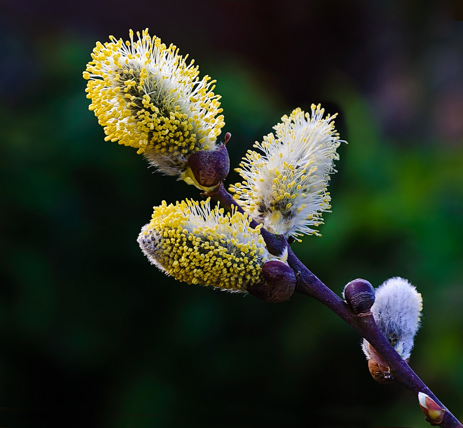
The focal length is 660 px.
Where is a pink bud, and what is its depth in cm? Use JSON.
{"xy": [430, 409], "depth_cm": 11.1}
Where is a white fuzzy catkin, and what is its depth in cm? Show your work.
Pixel: (397, 314)
Opposite edges: (398, 276), (401, 356)
Size in pixels = sqrt((401 - 398)**2 + (356 - 276)**2) = 80 px
Real size ~ 1.5 cm
Depth = focal length * real size / size in pixels = 660 * 1.5 / 80 = 12.4 cm
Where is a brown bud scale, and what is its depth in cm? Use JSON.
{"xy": [274, 282], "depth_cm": 10.7}
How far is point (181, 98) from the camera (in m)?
0.110
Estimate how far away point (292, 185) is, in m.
0.114
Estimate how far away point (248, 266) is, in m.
0.106
